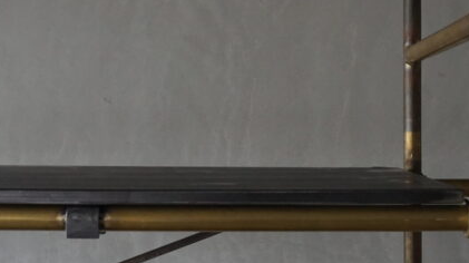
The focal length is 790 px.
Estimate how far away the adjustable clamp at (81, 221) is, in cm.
91.5
